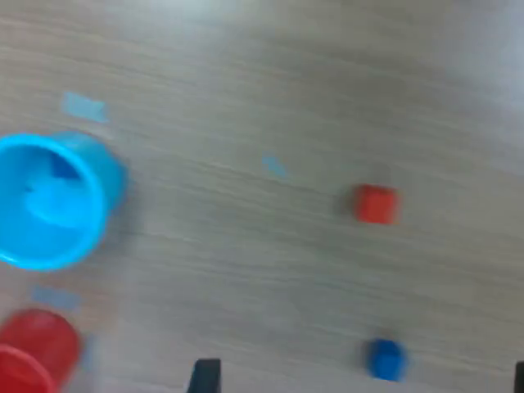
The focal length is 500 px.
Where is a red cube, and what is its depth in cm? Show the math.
Position in the image: (377, 201)
Endpoints: (374, 223), (379, 185)
Apparent size = √((379 − 374)² + (223 − 185)²) = 38 px
Actual size ≈ 3.2 cm
Distance from the camera = focal length × actual size ÷ apparent size = 500 × 3.2 ÷ 38 = 42.1 cm
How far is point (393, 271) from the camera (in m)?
0.445
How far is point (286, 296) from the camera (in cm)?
45.4
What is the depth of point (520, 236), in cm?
43.3
